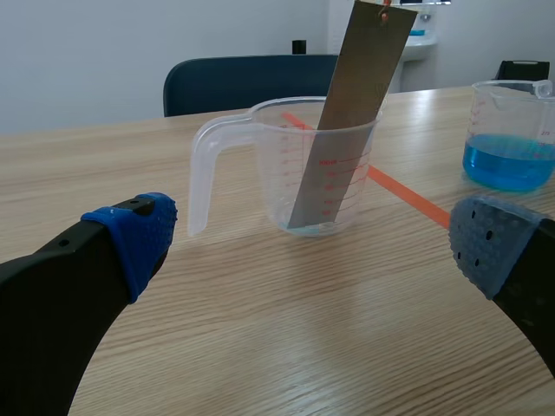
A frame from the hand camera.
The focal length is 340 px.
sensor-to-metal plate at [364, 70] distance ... 185 mm.
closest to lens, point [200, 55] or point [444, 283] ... Point [444, 283].
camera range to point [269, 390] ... 153 mm.
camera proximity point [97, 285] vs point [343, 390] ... Point [97, 285].
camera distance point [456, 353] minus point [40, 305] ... 102 mm.
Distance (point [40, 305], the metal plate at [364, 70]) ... 179 mm.
